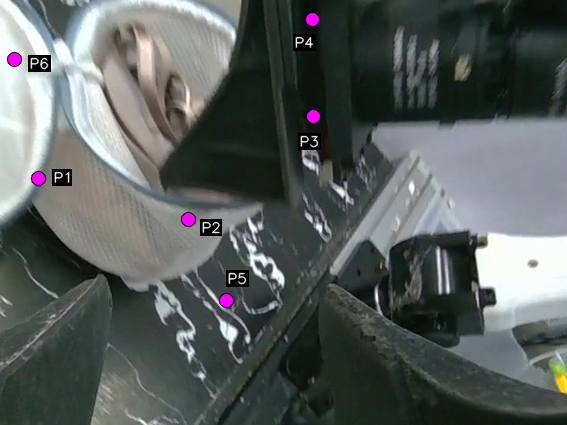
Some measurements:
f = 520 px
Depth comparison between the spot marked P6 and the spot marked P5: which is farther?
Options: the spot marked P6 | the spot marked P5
the spot marked P5
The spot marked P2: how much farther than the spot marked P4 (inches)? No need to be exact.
3 inches
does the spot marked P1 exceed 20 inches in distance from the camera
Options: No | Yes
No
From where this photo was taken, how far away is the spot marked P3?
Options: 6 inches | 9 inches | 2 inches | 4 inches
9 inches
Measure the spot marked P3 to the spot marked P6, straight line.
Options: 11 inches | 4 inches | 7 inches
7 inches
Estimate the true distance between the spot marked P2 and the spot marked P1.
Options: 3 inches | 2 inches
3 inches
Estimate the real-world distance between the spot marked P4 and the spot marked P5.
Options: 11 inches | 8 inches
11 inches
